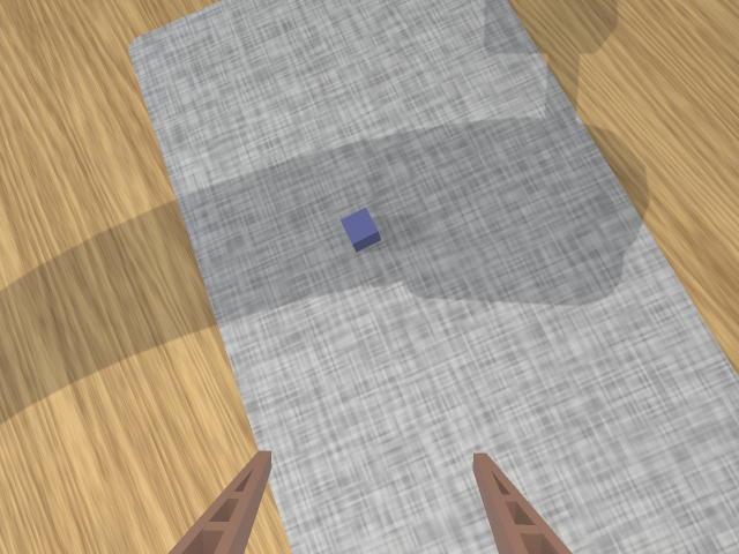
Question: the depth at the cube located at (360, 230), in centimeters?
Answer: About 34.9 cm.

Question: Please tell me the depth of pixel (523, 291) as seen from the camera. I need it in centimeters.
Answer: About 34.6 cm.

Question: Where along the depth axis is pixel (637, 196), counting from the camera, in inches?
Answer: About 14.0 in.

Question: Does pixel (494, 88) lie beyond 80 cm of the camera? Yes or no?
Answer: No.

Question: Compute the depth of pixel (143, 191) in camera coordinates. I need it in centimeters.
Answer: About 40.2 cm.

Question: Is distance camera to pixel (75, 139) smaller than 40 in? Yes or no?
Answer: Yes.

